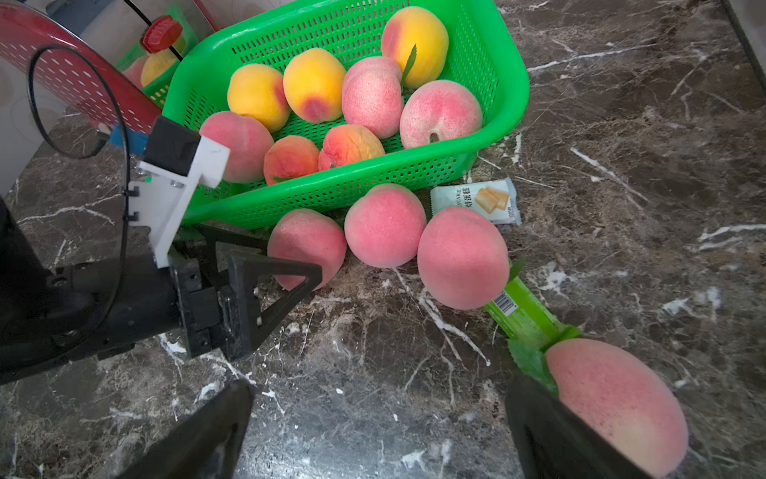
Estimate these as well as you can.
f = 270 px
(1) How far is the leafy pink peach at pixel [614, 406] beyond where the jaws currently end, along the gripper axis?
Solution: 0.037 m in the pointing direction.
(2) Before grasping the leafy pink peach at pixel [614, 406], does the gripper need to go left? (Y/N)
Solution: N
